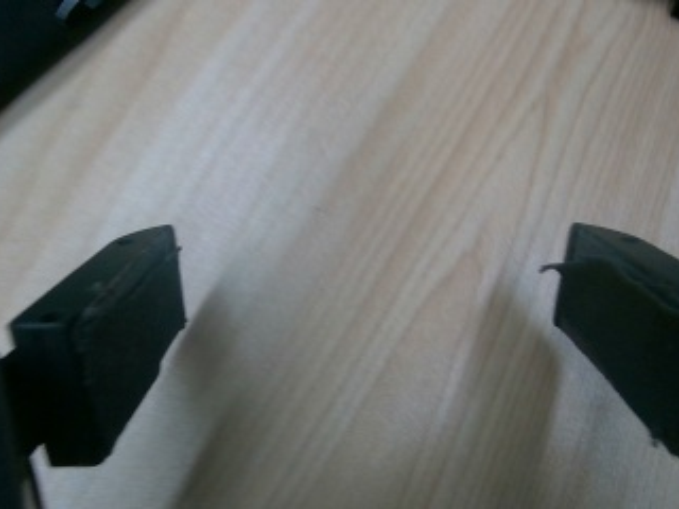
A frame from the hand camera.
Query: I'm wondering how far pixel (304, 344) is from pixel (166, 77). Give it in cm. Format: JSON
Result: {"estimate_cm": 8.6}
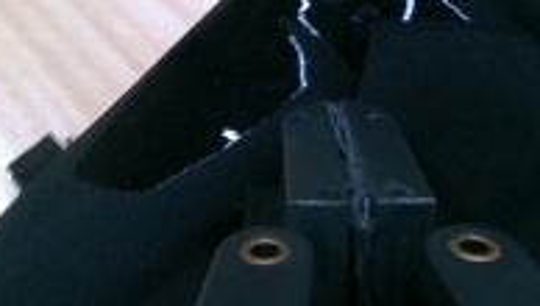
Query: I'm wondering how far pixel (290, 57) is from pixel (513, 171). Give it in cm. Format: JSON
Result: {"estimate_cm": 4.3}
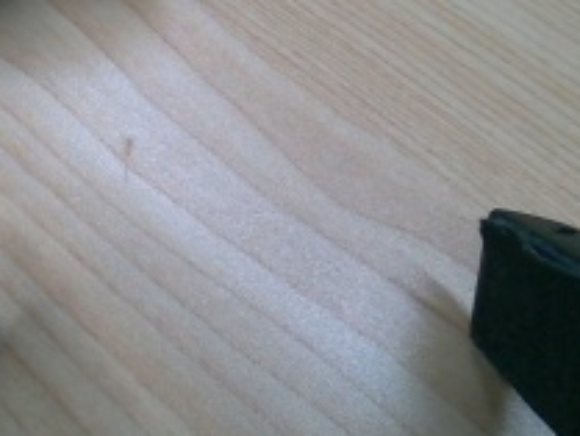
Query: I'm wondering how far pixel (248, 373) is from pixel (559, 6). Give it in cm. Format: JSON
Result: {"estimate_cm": 11.3}
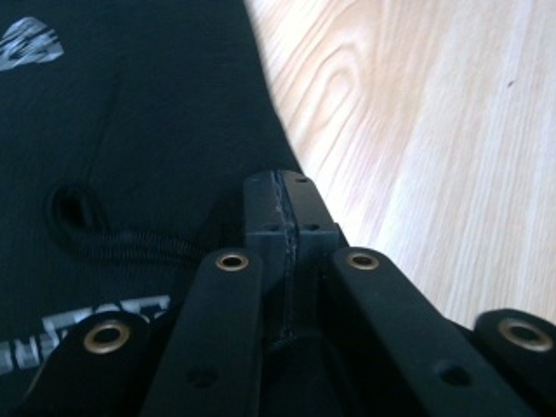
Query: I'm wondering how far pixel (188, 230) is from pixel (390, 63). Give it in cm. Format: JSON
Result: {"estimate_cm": 12.0}
